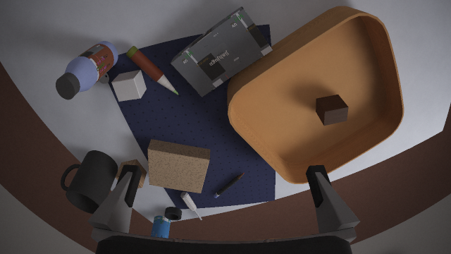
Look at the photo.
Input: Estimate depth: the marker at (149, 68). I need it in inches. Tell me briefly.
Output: About 11.2 in.
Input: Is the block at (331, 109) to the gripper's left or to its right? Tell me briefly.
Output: That's right.
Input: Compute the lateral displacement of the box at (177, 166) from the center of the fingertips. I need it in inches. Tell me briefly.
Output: Just about 3.6 in left.
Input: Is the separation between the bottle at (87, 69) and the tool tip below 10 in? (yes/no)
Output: Yes
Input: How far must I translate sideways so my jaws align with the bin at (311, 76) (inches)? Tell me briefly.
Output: For the bin: 5.4 in right.
